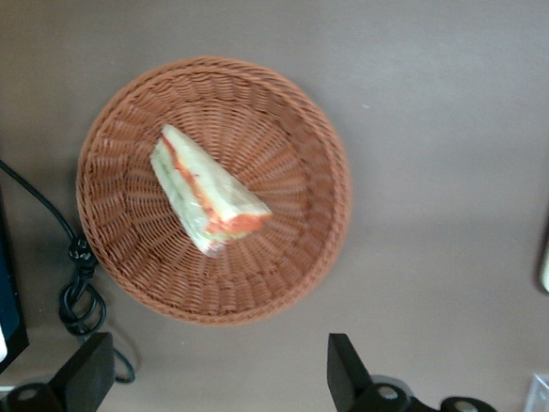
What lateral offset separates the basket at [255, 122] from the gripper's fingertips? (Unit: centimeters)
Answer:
right by 1.9
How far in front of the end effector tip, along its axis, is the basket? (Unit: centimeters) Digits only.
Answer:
26.3
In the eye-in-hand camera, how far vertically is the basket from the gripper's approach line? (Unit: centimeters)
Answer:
up by 12.0
